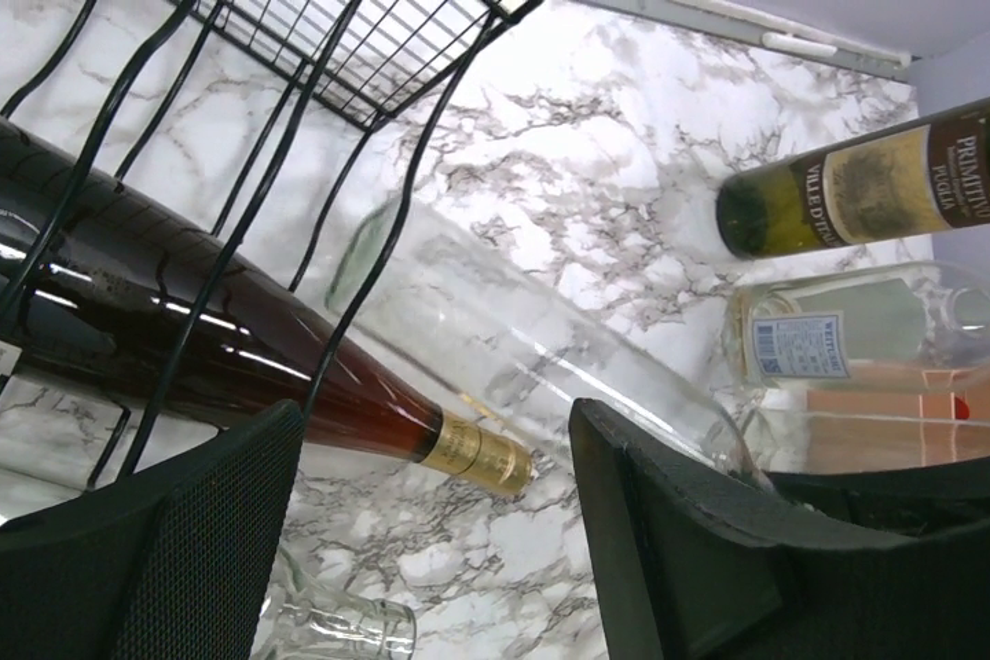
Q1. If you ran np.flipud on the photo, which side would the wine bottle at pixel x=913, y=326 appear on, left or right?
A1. right

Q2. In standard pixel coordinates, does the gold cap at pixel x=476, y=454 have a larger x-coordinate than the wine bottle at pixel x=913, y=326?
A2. no

